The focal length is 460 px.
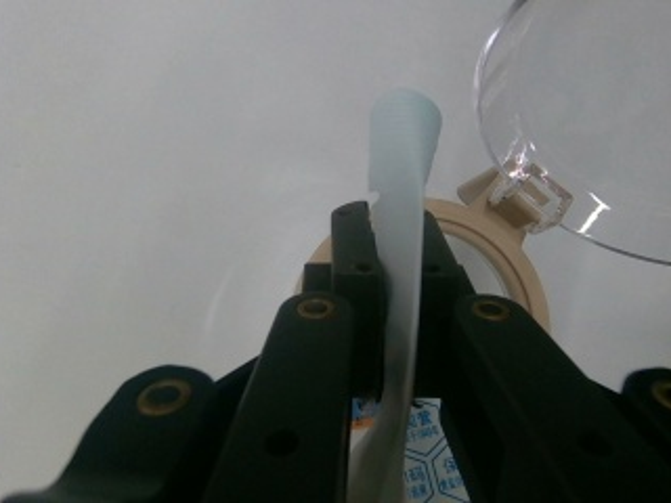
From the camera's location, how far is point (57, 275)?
0.216 metres

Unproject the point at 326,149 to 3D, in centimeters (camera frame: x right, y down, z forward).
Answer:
(-0.5, -5.2, 23.4)

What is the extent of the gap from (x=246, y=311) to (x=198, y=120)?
0.098 m

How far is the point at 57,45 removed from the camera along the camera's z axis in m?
0.227

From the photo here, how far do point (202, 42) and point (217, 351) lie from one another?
155mm

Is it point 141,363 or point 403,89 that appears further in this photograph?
point 403,89

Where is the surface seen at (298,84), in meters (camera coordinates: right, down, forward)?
(-0.019, -0.086, 0.236)

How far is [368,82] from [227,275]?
0.406 ft

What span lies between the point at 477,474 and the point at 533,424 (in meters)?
0.022

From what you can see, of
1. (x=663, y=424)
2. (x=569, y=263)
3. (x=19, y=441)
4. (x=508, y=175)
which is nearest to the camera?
(x=663, y=424)

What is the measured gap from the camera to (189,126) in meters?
0.229

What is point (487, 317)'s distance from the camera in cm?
7.7

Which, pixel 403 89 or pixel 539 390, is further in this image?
pixel 403 89

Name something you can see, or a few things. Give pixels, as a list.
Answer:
- clear domed lid [640, 126]
- tan ring [506, 256]

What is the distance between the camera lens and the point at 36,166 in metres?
0.220

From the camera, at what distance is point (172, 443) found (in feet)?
0.180

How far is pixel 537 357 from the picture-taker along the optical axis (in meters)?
0.066

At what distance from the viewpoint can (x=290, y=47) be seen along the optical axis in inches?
9.35
